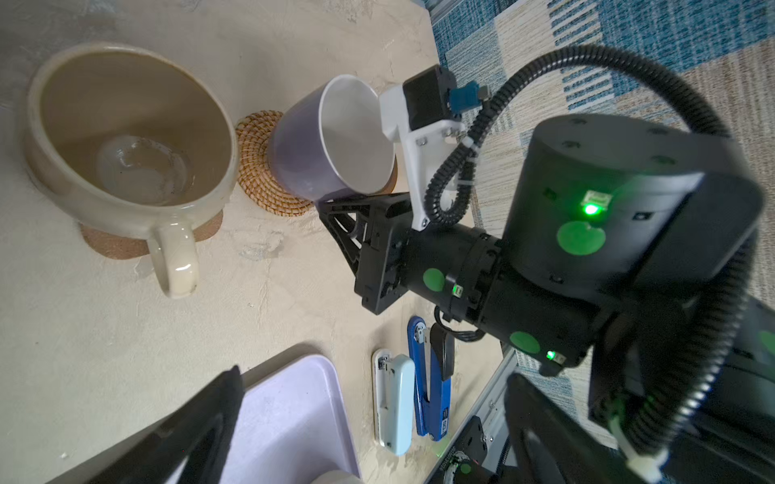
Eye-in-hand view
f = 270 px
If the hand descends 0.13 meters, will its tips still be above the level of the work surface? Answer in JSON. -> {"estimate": true}
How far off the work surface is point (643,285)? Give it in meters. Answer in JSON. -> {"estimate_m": 0.265}
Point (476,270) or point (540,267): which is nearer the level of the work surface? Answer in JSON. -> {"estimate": "point (476,270)"}
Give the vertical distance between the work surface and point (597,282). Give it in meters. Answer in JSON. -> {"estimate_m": 0.252}
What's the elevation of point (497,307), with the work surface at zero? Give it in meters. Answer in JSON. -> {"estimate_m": 0.205}
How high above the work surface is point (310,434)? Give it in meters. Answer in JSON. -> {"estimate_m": 0.000}
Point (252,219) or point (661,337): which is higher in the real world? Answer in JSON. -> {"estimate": "point (661,337)"}
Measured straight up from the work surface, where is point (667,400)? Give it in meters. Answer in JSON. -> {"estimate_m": 0.267}
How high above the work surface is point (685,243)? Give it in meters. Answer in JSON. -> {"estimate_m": 0.279}
